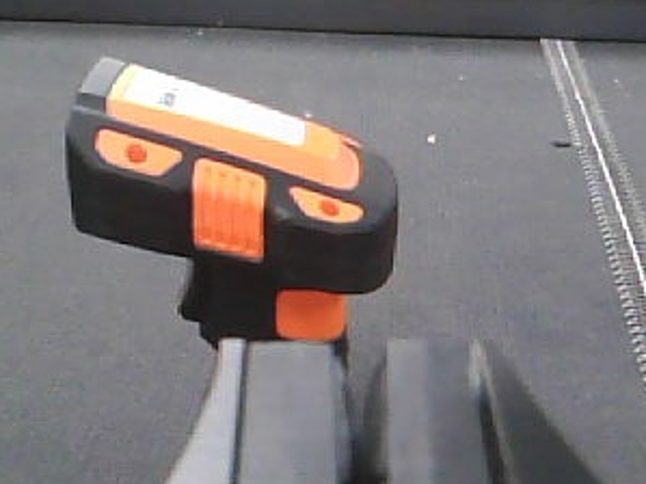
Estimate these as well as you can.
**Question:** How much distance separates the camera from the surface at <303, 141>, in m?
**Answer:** Roughly 0.336 metres from the viewpoint.

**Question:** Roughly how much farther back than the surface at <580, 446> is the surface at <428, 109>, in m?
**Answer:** My estimate is 0.307 metres.

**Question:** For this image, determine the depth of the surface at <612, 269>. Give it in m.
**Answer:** 0.581 metres or so.

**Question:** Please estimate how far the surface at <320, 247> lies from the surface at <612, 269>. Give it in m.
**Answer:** Roughly 0.302 metres in a straight line.

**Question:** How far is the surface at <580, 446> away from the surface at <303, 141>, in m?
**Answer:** Roughly 0.207 metres.

